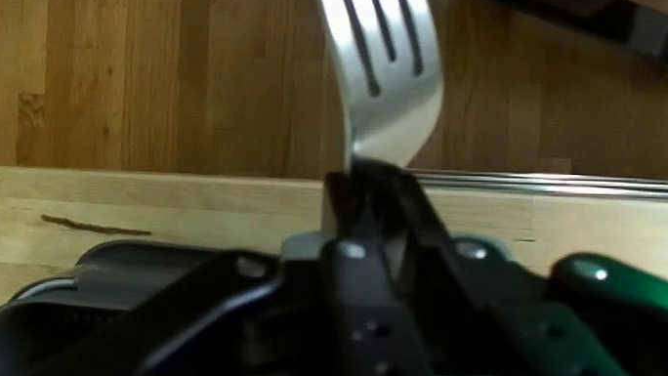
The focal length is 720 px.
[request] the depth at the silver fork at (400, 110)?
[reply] 156mm
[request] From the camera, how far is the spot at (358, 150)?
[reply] 158mm
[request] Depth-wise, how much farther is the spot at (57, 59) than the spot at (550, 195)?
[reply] 924mm
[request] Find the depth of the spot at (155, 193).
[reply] 485mm
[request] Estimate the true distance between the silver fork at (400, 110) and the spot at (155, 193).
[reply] 357mm
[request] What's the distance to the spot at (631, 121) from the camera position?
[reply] 1348mm
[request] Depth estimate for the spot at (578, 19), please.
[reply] 1215mm
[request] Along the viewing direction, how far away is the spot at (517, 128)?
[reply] 1360mm
